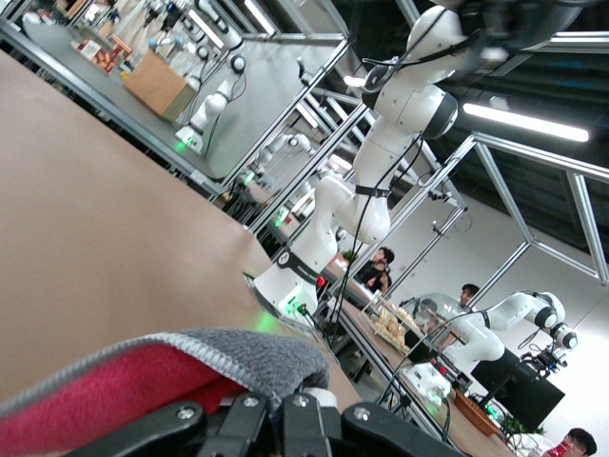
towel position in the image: (182,374)
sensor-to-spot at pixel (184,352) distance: 147 millimeters.
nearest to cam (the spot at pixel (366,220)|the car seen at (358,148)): Not in frame.
